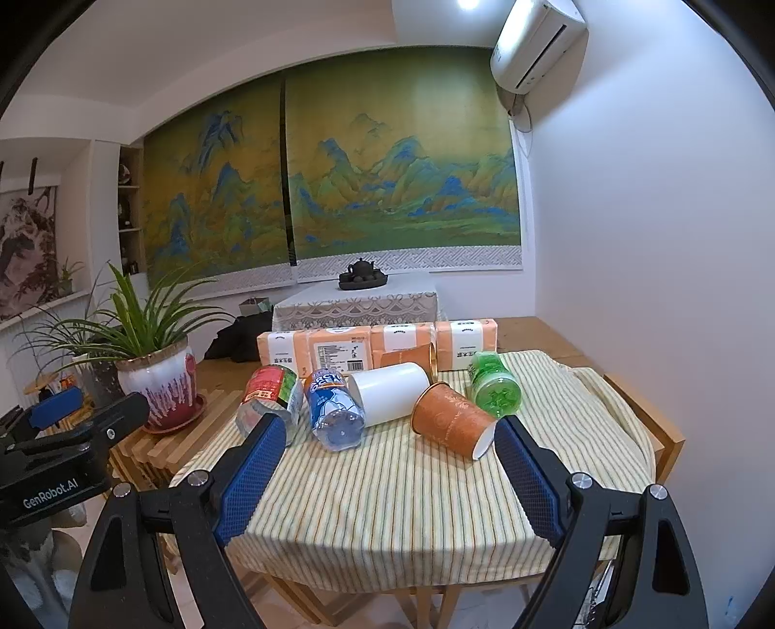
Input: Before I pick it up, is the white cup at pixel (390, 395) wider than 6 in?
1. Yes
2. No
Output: 2
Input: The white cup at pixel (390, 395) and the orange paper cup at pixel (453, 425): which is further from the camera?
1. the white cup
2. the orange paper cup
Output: 1
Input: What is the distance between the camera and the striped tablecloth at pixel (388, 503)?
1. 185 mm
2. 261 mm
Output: 2
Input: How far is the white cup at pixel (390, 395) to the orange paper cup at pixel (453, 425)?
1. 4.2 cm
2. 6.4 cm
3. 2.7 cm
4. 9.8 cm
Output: 4
